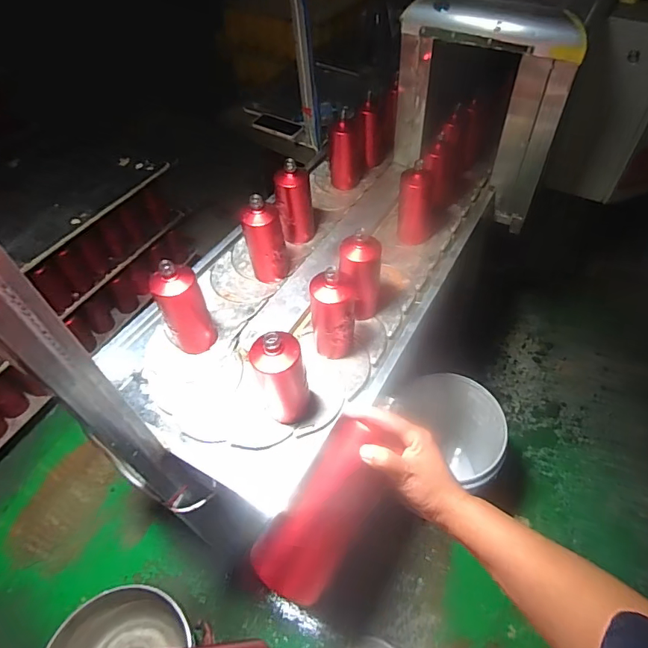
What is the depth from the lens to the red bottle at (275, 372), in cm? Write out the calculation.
Edge pixels: (267, 332), (300, 422)
True size across the line of sight ≈ 16.4 cm
Size in the image = sqrt((300 - 267)^2 + (422 - 332)^2) = 96 px
Focal length ≈ 470 px
Distance from the camera = focal length * true size / size in the image = 470 * 16.4 / 96 = 80.3 cm
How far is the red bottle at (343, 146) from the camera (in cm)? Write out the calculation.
Edge pixels: (343, 110), (347, 191)
True size across the line of sight ≈ 22.4 cm
Size in the image = sqrt((347 - 343)^2 + (191 - 110)^2) = 81 px
Distance from the camera = focal length * true size / size in the image = 470 * 22.4 / 81 = 130.0 cm
